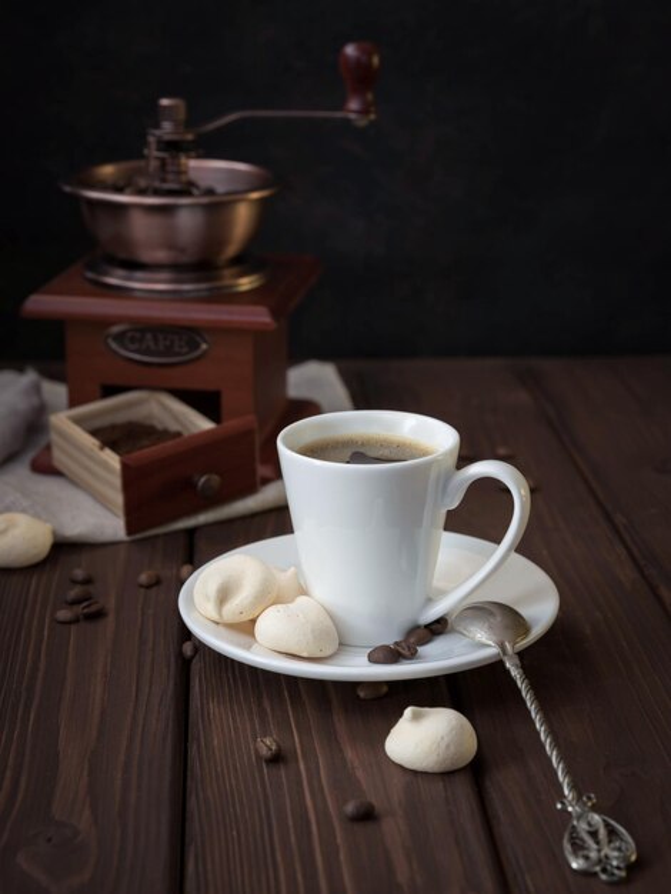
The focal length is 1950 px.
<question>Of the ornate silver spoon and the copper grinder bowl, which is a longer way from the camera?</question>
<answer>Of the ornate silver spoon and the copper grinder bowl, the one farther from the camera is the copper grinder bowl.</answer>
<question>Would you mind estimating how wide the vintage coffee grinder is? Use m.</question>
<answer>The vintage coffee grinder is approximately 0.130 meters in width.</answer>
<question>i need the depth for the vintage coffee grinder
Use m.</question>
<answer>Relative to the camera, the vintage coffee grinder sits at a depth of 0.992 meters.</answer>
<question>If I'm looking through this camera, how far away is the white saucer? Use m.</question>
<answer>From where the picture was taken, the white saucer is about 0.739 meters away.</answer>
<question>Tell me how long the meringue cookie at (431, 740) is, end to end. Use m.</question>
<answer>The actual length of the meringue cookie at (431, 740) is close to 0.033 meters.</answer>
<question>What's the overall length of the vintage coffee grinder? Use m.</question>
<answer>The estimate for the length of the vintage coffee grinder is 0.204 meters.</answer>
